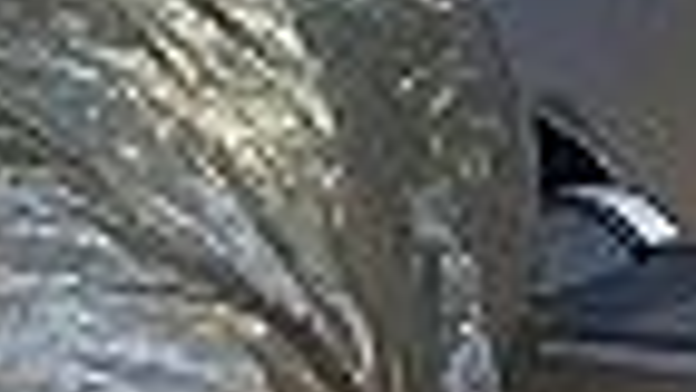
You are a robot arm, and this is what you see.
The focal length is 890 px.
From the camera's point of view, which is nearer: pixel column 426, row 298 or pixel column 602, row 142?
Pixel column 426, row 298.
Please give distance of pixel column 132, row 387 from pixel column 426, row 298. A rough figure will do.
5 cm.
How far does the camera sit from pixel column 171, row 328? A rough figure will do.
12 cm.
